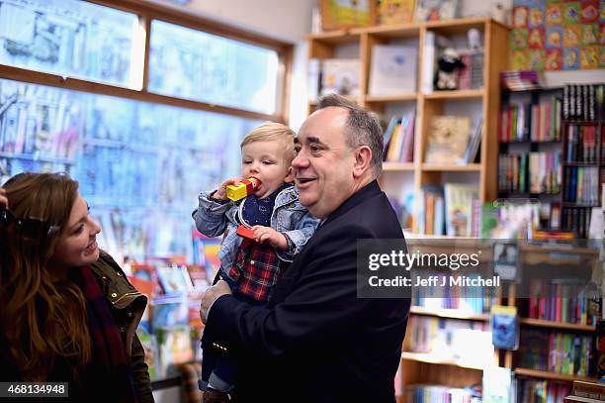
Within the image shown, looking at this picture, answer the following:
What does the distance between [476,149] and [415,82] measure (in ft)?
2.33

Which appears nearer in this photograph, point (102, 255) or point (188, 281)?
point (102, 255)

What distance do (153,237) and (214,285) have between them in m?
2.97

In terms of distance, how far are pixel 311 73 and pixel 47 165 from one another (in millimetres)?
2120

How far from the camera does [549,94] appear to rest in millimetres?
4918

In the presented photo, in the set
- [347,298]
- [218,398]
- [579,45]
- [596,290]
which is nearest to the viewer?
[347,298]

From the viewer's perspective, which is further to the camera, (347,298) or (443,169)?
(443,169)

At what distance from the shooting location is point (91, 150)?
4680mm

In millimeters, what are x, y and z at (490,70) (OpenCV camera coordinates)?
(1236, -857, 4898)

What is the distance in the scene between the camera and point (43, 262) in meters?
1.94

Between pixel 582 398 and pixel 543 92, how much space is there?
269 centimetres

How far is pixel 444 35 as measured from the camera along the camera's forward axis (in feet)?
17.3

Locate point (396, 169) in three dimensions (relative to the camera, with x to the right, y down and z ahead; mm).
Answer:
(669, -224, 5285)

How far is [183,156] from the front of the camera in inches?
207

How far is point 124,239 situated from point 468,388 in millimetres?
2421

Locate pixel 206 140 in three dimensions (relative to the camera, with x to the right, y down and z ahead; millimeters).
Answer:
(-696, -443, 5387)

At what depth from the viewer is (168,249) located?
5.17 meters

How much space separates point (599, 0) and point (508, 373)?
8.01 ft

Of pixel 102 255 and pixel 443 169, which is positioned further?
pixel 443 169

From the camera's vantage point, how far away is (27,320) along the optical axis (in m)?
1.88

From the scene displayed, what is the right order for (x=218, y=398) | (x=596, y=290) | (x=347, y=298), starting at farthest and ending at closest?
(x=596, y=290) > (x=218, y=398) > (x=347, y=298)

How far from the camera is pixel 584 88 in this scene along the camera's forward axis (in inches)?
184

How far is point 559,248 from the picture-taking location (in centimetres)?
440
